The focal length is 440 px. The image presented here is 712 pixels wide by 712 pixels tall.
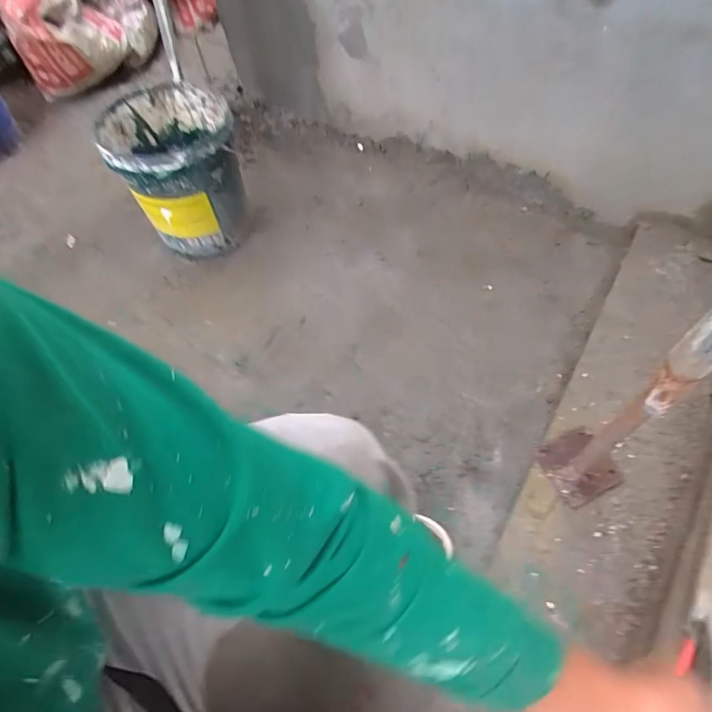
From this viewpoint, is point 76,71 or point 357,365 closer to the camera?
point 357,365

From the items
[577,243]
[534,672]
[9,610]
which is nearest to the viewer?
[9,610]

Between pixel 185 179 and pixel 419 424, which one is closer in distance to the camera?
pixel 419 424

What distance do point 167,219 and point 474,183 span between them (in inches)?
34.43

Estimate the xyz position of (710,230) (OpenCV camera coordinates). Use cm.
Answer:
(83.5, -29.4, 99.3)

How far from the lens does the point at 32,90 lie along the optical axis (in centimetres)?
163.6

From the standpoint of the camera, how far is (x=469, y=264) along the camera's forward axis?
3.771ft

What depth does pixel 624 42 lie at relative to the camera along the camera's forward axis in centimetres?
93.0

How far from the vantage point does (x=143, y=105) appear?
1.10 meters

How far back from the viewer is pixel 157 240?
4.176 feet

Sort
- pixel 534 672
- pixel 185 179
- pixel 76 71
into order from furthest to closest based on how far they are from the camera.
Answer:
pixel 76 71, pixel 185 179, pixel 534 672

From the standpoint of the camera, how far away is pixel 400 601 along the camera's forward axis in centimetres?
29.4

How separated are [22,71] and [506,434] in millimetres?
1997

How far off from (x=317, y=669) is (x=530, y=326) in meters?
0.83

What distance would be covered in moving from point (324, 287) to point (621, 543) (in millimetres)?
812

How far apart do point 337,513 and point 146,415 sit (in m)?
0.13

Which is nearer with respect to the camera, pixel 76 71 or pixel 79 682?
pixel 79 682

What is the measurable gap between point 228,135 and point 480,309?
2.331 feet

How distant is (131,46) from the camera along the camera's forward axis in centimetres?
160.2

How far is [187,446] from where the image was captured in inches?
9.26

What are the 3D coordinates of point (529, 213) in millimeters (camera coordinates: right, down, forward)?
(507, -413, 1260)

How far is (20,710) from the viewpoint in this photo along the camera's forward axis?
9.74 inches

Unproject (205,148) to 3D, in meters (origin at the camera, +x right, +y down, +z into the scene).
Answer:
(-0.321, -0.450, 0.997)
